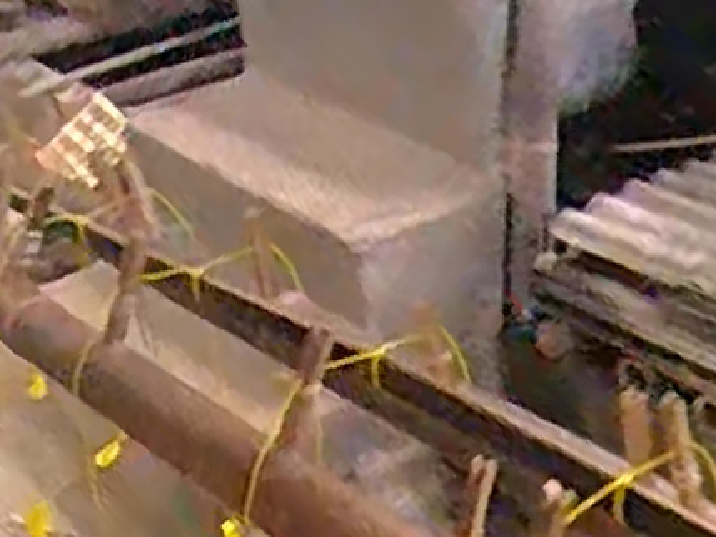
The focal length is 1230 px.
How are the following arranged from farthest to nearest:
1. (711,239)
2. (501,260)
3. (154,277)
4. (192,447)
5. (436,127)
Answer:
(501,260) > (436,127) > (711,239) > (192,447) > (154,277)

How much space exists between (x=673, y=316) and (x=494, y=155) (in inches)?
15.53

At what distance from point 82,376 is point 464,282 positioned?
4.471 feet

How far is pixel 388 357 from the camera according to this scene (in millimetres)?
767

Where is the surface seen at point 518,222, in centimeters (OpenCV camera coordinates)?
(27.2, -7.7, 211.3)

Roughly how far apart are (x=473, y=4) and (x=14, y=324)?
101.4 cm

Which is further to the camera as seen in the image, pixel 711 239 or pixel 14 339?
pixel 711 239

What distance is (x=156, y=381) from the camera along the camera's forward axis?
0.895 metres

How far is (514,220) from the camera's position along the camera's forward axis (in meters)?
2.109

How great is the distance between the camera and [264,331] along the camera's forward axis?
980mm

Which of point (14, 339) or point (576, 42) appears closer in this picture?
point (14, 339)

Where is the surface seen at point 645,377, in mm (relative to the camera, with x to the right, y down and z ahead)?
(431, 165, 1855)

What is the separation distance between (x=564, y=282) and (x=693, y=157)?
274 mm

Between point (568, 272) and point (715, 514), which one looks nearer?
point (715, 514)

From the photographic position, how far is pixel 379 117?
193.9 centimetres

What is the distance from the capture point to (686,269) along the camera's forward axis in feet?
5.887

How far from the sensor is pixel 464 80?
6.326ft

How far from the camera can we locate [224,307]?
93.5 cm

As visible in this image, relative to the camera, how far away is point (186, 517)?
1753 millimetres

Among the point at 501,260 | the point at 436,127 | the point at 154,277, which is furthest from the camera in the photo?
the point at 501,260

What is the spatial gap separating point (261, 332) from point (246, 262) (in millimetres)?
83

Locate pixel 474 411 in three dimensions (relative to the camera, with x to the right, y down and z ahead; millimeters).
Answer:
(77, 94, 806)

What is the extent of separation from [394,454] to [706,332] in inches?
42.78
